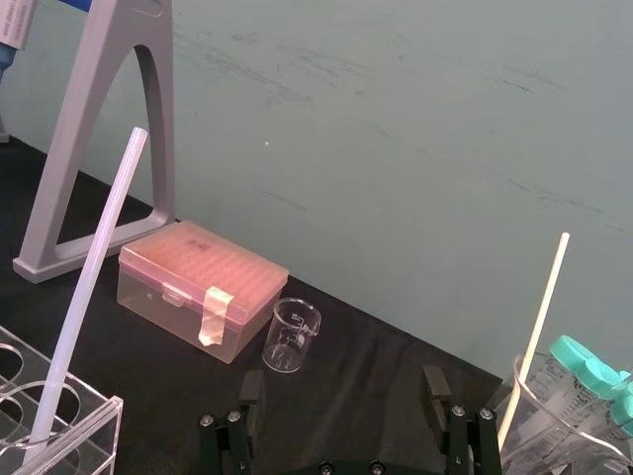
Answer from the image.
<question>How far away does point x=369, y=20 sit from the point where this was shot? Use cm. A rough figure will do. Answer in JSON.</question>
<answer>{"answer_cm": 59}</answer>
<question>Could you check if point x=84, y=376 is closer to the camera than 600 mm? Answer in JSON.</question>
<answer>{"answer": true}</answer>
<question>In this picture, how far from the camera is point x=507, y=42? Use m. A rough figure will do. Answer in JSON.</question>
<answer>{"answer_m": 0.54}</answer>
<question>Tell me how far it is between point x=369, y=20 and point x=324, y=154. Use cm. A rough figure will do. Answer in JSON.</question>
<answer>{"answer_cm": 22}</answer>
